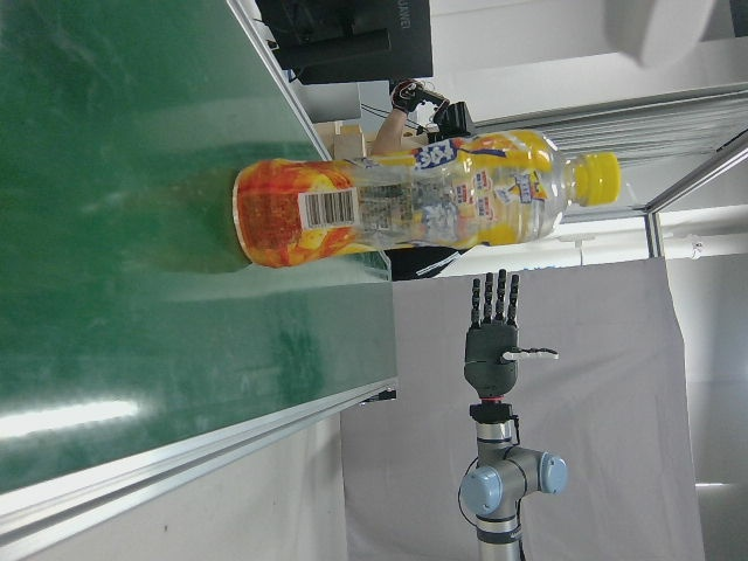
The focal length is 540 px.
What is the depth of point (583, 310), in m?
1.471
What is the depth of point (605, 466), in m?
1.393
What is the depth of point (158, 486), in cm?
21.5
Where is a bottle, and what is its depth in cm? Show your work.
Location: (494, 187)
Endpoints: (421, 147), (432, 245)
Span in pixels = √((432 − 421)² + (245 − 147)²) = 99 px
Physical span ≈ 5.9 cm
Depth = focal length × physical span ÷ span in pixels = 540 × 5.9 ÷ 99 = 32.2 cm
